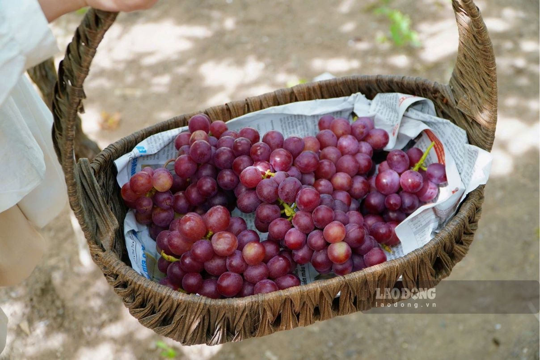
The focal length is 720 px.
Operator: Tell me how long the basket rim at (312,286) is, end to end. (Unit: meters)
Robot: Around 0.351 m, longest side.
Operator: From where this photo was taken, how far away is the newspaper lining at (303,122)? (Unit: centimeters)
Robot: The depth is 80.7 cm.
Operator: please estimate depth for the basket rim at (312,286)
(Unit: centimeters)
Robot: About 61.9 cm from the camera.
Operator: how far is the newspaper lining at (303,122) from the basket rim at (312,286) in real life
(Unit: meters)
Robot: That's roughly 0.244 m.
